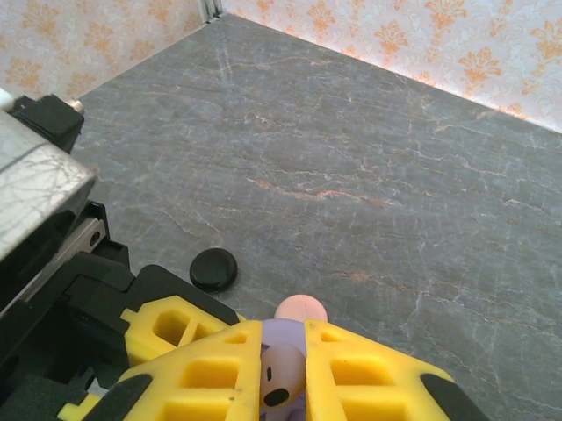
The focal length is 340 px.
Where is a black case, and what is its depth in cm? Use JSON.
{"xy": [215, 269], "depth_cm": 34.6}
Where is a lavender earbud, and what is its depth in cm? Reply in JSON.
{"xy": [285, 380], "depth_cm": 8.5}
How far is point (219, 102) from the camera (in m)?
0.542
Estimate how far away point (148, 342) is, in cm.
10.2
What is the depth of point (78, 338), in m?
0.112
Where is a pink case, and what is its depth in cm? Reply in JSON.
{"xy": [300, 307], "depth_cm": 31.8}
